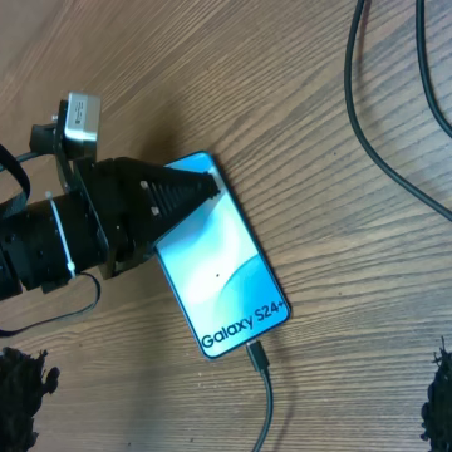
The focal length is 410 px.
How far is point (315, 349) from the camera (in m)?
0.31
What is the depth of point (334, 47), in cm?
29.1
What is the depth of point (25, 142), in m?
0.56
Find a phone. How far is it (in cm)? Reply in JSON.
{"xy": [231, 299], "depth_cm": 33.4}
